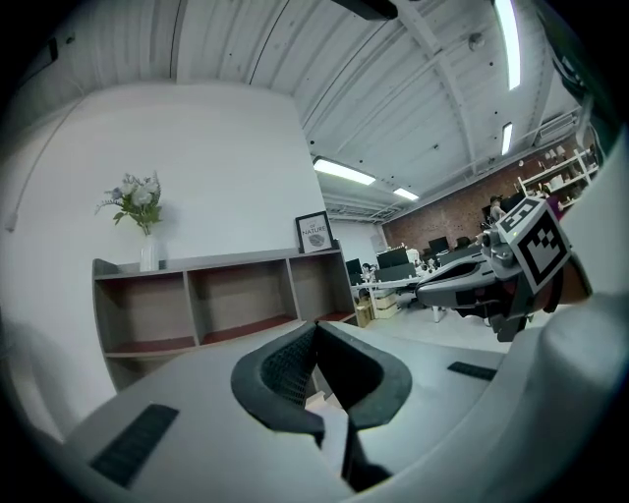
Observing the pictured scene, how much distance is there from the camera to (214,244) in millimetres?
507

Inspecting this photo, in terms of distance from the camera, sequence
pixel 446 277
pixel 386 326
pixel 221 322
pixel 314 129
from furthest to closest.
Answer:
pixel 386 326
pixel 314 129
pixel 221 322
pixel 446 277

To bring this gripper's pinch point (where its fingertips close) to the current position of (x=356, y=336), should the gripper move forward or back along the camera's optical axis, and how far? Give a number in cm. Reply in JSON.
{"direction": "back", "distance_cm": 3.1}

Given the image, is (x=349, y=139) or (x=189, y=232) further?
(x=349, y=139)

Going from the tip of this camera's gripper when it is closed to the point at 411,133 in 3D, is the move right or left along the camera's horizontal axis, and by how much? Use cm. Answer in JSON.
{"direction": "right", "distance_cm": 155.6}

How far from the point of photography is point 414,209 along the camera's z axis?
443.2 centimetres

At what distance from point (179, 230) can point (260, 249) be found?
0.333 meters

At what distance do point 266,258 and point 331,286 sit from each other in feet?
1.224

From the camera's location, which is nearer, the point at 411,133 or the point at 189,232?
the point at 189,232

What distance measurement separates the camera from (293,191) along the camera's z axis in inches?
30.33

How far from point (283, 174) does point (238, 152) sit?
0.272 m

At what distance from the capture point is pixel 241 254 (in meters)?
0.552

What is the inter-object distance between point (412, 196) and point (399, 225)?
1315mm

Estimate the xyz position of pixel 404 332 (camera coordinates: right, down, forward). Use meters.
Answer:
(1.483, 1.363, 2.080)

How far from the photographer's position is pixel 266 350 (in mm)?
66

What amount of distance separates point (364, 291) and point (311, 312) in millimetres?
3324

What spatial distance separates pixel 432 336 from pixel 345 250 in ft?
9.515

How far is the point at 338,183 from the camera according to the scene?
2871 mm

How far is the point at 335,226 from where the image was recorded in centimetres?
419.5

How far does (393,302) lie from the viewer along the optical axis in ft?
10.158

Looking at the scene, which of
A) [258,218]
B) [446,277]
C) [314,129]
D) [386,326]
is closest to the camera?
[446,277]

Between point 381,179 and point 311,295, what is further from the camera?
point 381,179

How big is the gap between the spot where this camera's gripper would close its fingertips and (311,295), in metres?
0.573

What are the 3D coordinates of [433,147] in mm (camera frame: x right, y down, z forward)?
(2328, -2031, 2106)

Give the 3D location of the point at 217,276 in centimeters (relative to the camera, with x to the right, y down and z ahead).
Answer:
(-35.6, 9.4, 48.3)

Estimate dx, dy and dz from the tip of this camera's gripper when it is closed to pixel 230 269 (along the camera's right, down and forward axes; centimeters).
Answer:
(-30.5, 1.2, 36.9)

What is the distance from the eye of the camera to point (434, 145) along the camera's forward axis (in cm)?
205.0
